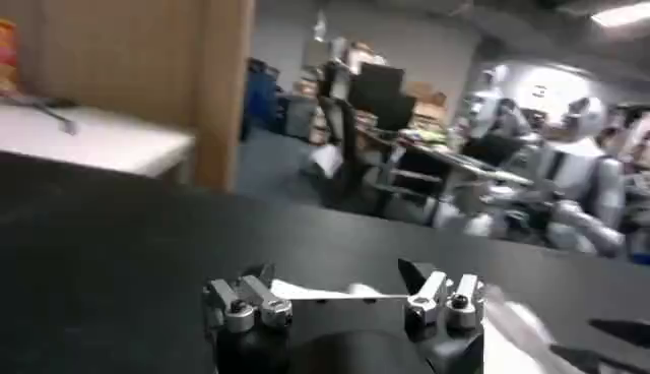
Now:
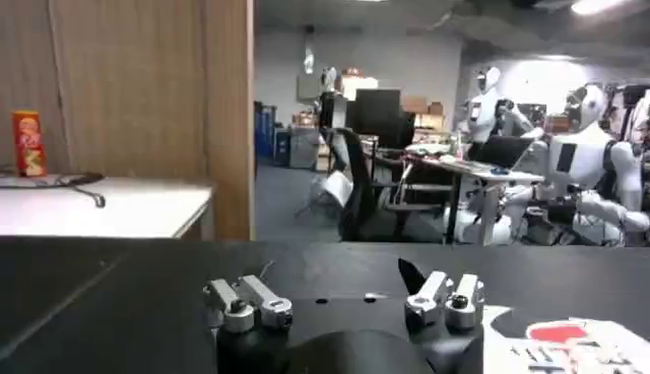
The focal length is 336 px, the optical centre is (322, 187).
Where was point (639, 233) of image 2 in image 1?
[609, 249]
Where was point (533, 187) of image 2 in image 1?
[519, 190]
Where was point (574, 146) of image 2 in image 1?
[565, 156]
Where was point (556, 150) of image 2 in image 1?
[547, 157]
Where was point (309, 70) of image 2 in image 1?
[318, 37]
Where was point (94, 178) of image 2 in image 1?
[68, 104]
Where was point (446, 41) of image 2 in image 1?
[461, 31]
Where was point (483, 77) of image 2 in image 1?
[491, 74]
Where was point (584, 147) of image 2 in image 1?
[575, 158]
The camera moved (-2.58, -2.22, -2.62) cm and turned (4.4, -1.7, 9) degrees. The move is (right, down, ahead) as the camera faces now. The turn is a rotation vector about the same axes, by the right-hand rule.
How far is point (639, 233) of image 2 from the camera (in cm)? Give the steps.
In image 1: (609, 249)
Lens distortion: small
Corrected for the turn = (609, 249) rotated by (-4.4, 1.7, -9) degrees = (639, 229)
Shift in y = 229 − 233 = -4 px, too small to triangulate
Depth by eye ≈ 153.5 cm
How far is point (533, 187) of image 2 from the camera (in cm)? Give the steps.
In image 1: (519, 190)
Lens distortion: small
Corrected for the turn = (519, 190) rotated by (-4.4, 1.7, -9) degrees = (533, 184)
Shift in y = 184 − 187 = -3 px, too small to triangulate
Depth by eye ≈ 204.8 cm
